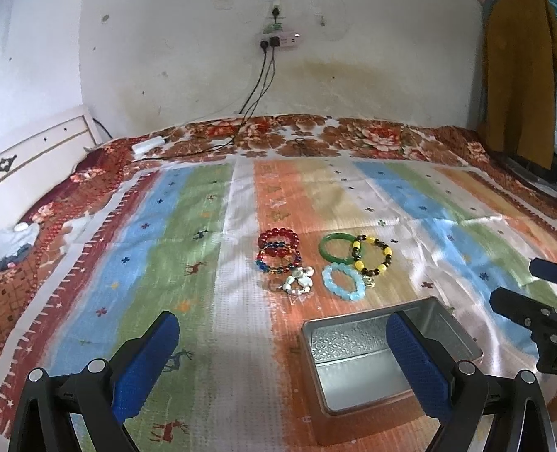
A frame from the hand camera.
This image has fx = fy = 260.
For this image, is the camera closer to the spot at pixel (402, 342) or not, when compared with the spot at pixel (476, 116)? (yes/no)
yes

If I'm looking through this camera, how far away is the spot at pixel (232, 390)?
Estimated at 0.199 metres.

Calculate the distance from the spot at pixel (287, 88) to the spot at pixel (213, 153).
Roughly 0.475 metres.

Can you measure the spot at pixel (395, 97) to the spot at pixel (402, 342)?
Around 1.297 metres.

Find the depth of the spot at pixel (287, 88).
1.024 metres or so.

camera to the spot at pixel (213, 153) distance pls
Close to 0.870 metres.

